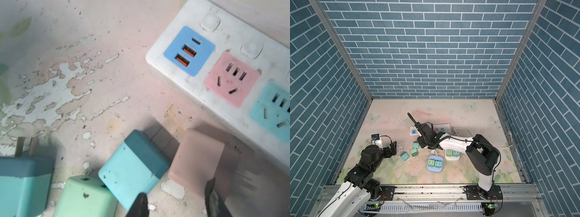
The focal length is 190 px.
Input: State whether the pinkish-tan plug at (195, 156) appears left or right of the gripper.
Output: right
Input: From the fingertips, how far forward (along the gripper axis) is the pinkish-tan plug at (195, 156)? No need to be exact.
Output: ~0.04m
